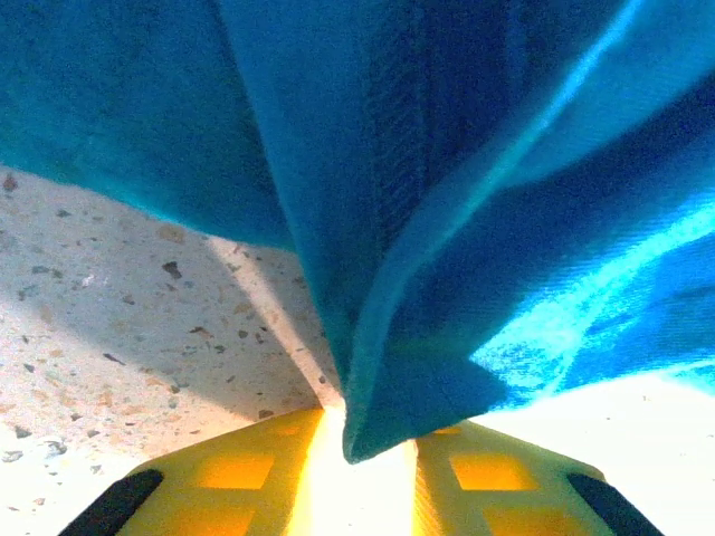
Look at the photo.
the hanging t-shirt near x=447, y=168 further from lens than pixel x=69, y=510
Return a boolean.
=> False
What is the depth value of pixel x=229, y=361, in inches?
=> 3in.
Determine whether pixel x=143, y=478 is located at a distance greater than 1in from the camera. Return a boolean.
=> True
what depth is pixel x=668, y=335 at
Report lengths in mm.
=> 83mm.
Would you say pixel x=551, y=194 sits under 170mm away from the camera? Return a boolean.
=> True
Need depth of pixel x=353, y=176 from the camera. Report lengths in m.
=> 0.07m.
